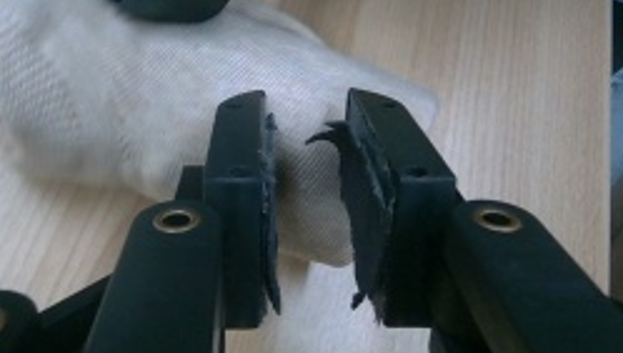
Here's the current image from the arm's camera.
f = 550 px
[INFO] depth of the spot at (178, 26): 0.109 m
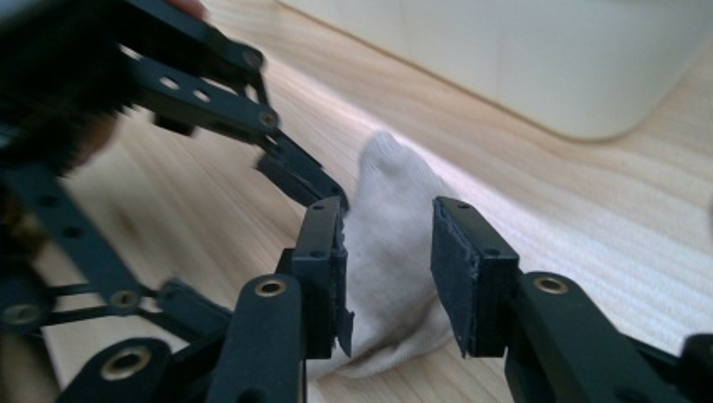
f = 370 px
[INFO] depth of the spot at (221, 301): 0.166 m
